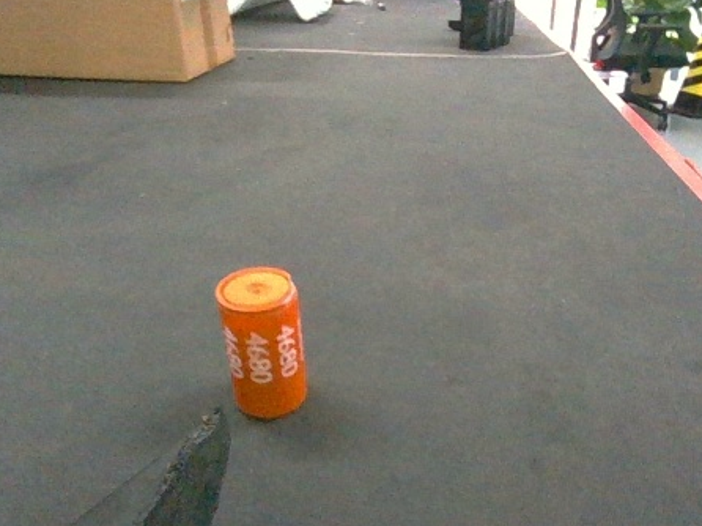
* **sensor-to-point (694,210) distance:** 0.669m
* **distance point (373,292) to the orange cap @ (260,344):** 0.176m
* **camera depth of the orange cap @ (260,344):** 0.357m
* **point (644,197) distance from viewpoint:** 0.704m
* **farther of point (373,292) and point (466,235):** point (466,235)
